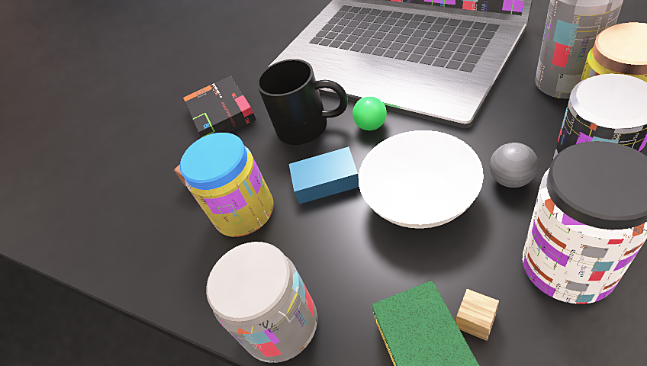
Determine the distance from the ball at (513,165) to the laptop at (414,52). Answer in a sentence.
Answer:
The distance of the ball at (513,165) from the laptop at (414,52) is about 26.4 cm.
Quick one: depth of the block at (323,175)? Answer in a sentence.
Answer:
Along the camera's viewing axis, the block at (323,175) is 50.6 cm out.
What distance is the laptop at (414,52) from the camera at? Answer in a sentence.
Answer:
In this image, the depth of the laptop at (414,52) is roughly 63.3 cm.
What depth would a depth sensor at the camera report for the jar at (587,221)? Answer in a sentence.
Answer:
From where the picture was taken, the jar at (587,221) is about 29.9 cm away.
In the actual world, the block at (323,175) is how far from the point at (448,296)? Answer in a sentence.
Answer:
Going straight from the block at (323,175) to the point at (448,296) covers 18.8 cm.
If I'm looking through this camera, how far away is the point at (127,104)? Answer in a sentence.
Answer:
The point at (127,104) sits 72.7 cm from the camera.
